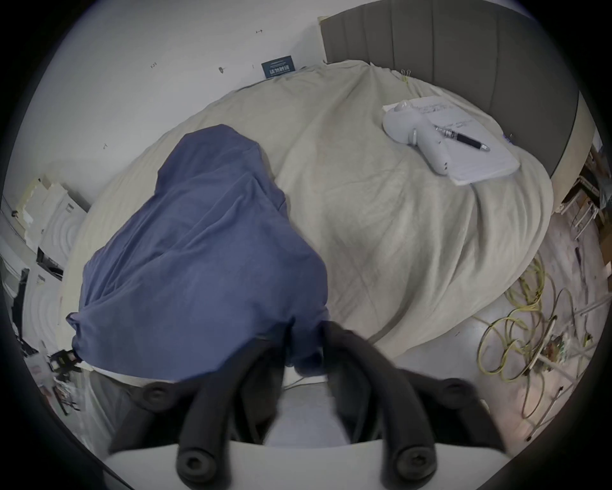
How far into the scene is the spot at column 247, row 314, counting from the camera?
17.2 cm
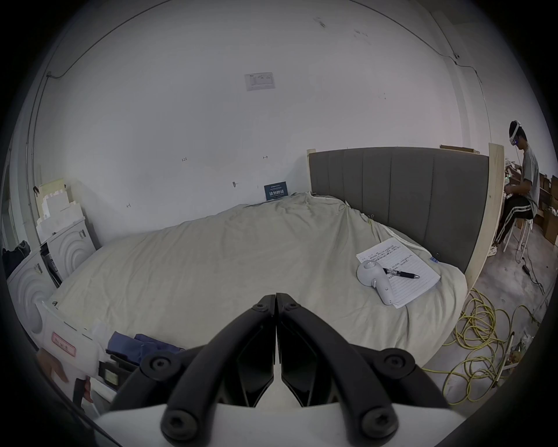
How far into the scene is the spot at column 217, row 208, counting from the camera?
123.6 cm
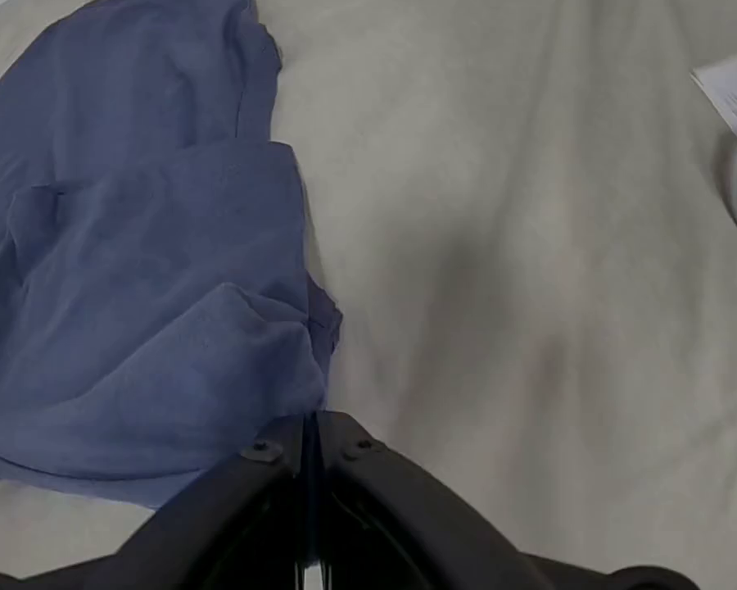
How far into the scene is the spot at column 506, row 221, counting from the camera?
19.5 cm
